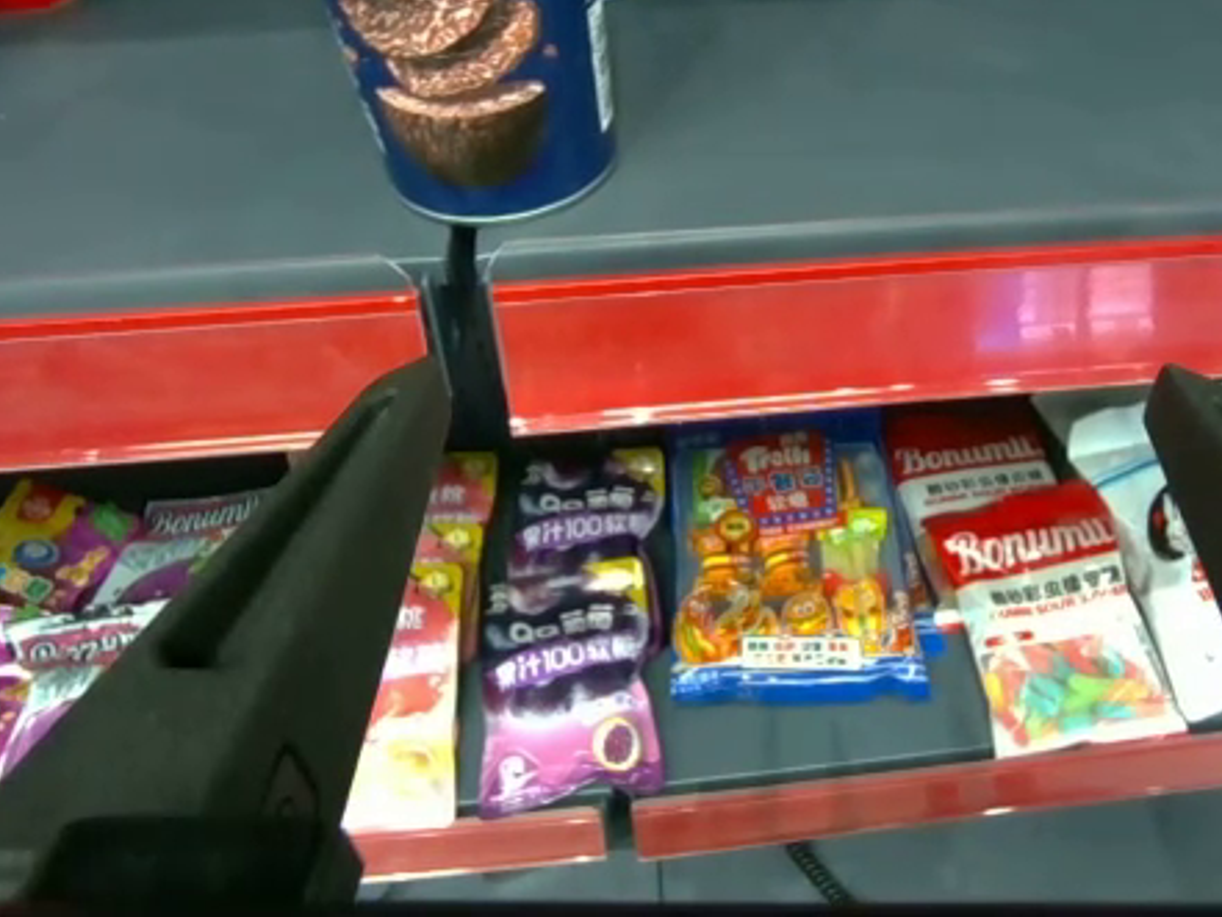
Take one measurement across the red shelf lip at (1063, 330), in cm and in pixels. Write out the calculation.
Real size ≈ 3.9 cm
Edges: (1057, 245), (1067, 386)
Apparent size = sqrt((1067 - 1057)^2 + (386 - 245)^2) = 141 px
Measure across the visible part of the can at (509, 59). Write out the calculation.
Real size ≈ 6.1 cm
Edges: (356, 76), (604, 50)
Apparent size = sqrt((604 - 356)^2 + (76 - 50)^2) = 249 px
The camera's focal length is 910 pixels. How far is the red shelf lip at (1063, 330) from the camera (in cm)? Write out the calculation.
Depth = focal length * real size / apparent size = 910 * 3.9 / 141 = 25.2 cm
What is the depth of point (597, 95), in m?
0.240
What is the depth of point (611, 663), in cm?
58.5
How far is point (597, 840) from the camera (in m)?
0.557
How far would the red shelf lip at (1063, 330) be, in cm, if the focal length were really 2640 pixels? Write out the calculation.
Depth = focal length * real size / apparent size = 2640 * 3.9 / 141 = 73.0 cm
